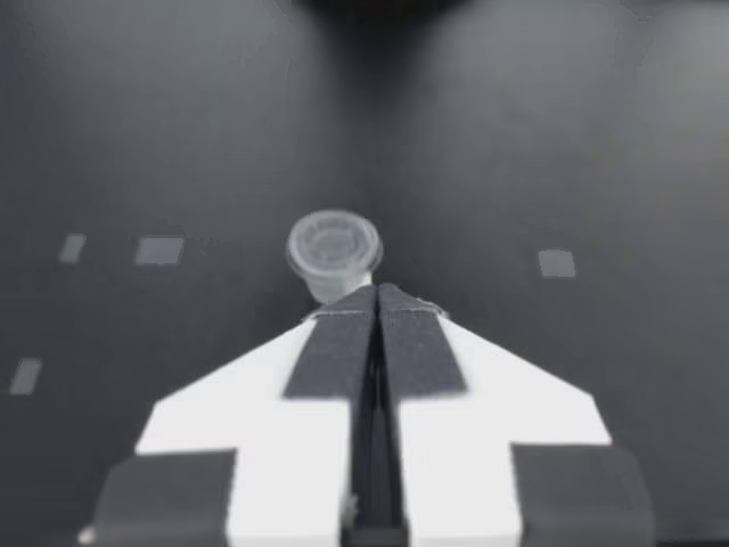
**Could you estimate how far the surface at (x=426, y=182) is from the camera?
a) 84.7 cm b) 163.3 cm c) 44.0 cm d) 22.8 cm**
c

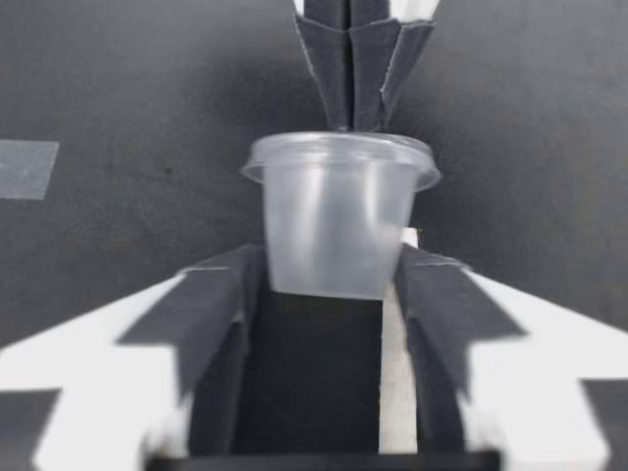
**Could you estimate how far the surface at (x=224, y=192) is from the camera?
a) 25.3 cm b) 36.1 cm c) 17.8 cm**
c

